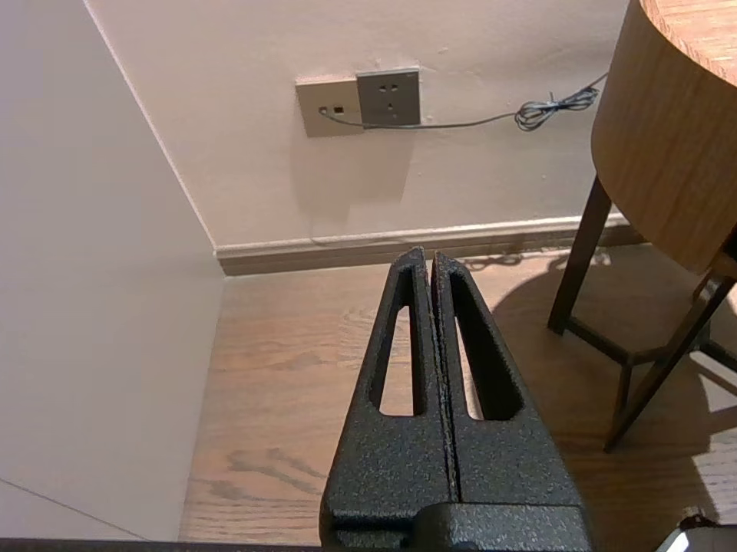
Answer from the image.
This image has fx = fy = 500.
Does point column 332, row 178 or point column 134, row 248 sit farther from the camera?
Answer: Point column 332, row 178
Of point column 365, row 241 and point column 555, row 35, which one is farther from the camera?
Answer: Point column 365, row 241
Measure point column 332, row 178 to point column 309, row 448, straight line.
Answer: About 417 millimeters
Is point column 278, row 119 less than 2000 millimeters away from where the picture was taken?
Answer: Yes
